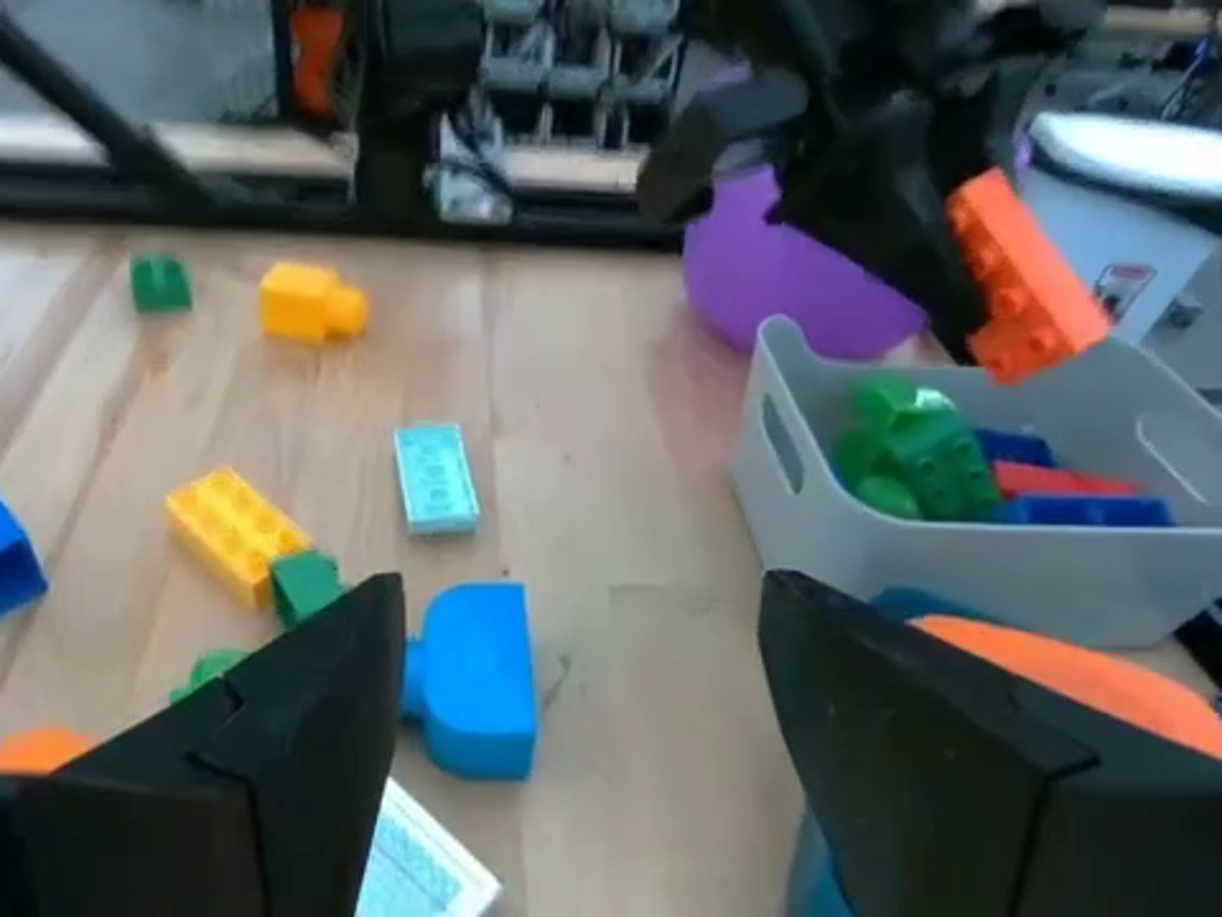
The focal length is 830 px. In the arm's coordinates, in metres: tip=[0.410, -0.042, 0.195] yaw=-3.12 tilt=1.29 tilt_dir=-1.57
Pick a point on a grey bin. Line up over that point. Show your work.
Grey bin: at (841, 523)
Spot straight below the gripper: below the picture
Error right in the picture ≈ 0.122 m
Error up in the picture ≈ 0.149 m
Picture right, in the arm's axes = (cos(yaw), sin(yaw)) = (cos(-3.12), sin(-3.12)) = (-1.000, -0.022)
Picture up, in the arm's axes = (-sin(yaw), cos(yaw)) = (0.022, -1.000)
Move = error right · picture right + error up · picture up = 0.122 · (-1.000, -0.022) + 0.149 · (0.022, -1.000) = (-0.119, -0.152) m
New position = tip + move = (0.410, -0.042) + (-0.119, -0.152) = (0.291, -0.194) m
Length of the move = √((-0.119)² + (-0.152)²) = 0.193 m
Lined up to begin with (within 0.02 m)? 0.193 ≥ 0.02, so no
